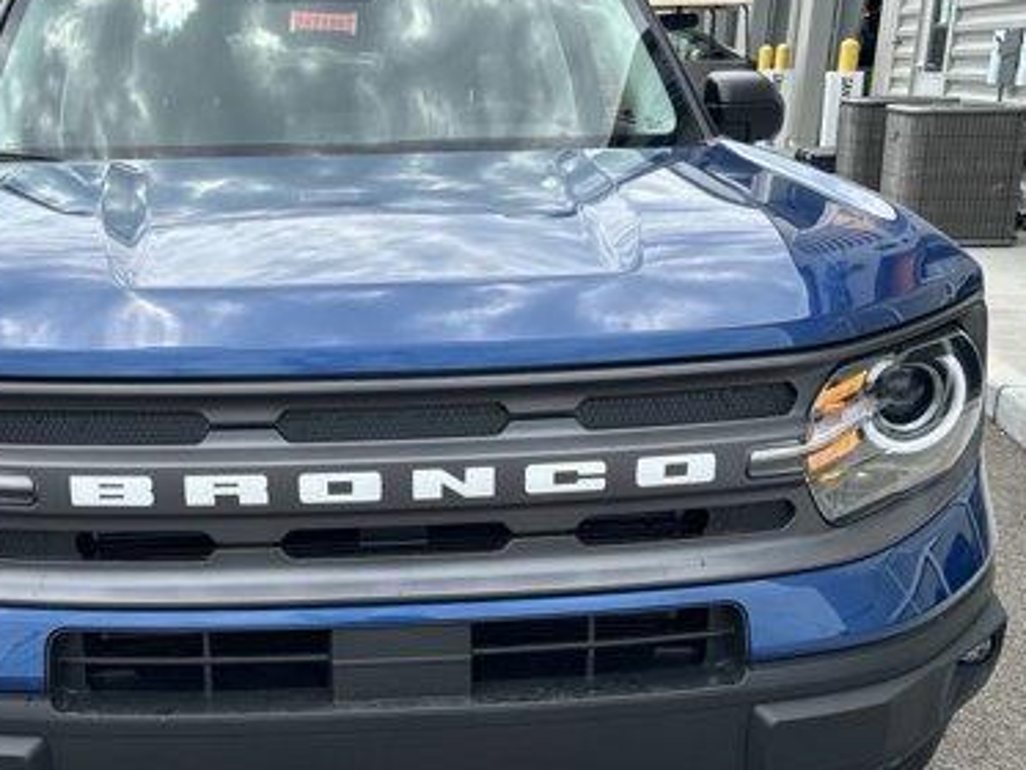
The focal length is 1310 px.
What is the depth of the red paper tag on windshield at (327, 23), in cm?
315.6
